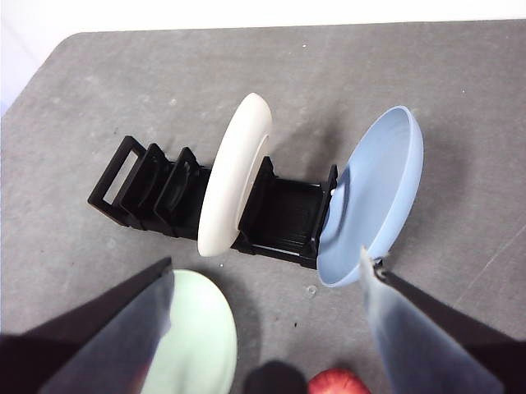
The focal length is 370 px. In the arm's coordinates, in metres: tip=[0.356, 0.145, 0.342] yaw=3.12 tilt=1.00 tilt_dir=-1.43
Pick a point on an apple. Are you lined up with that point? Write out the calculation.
Apple: at (334, 381)
Spot straight below the gripper: (335, 381)
Offset right in the image ≈ -0.001 m
Offset up in the image ≈ 0.000 m
Image right, in the arm's axes = (cos(yaw), sin(yaw)) = (cos(3.12), sin(3.12)) = (-1.000, 0.022)
Image up, in the arm's axes = (-sin(yaw), cos(yaw)) = (-0.022, -1.000)
Move = offset right × image right + offset up × image up = -0.001 × (-1.000, 0.022) + 0.000 × (-0.022, -1.000) = (0.001, 0.000) m
New position = tip + move = (0.356, 0.145) + (0.001, 0.000) = (0.357, 0.145) m
Distance to move = √(0.001² + 0.000²) = 0.001 m
Lined up (within 0.02 m)? 0.001 < 0.02, so yes
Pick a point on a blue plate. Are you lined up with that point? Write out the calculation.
Blue plate: at (373, 197)
Spot straight below the gripper: (335, 381)
Offset right in the image ≈ 0.059 m
Offset up in the image ≈ 0.168 m
Image right, in the arm's axes = (cos(yaw), sin(yaw)) = (cos(3.12), sin(3.12)) = (-1.000, 0.022)
Image up, in the arm's axes = (-sin(yaw), cos(yaw)) = (-0.022, -1.000)
Move = offset right × image right + offset up × image up = 0.059 × (-1.000, 0.022) + 0.168 × (-0.022, -1.000) = (-0.063, -0.167) m
New position = tip + move = (0.356, 0.145) + (-0.063, -0.167) = (0.293, -0.022) m
Distance to move = √((-0.063)² + (-0.167)²) = 0.178 m
Lined up (within 0.02 m)? 0.178 ≥ 0.02, so no
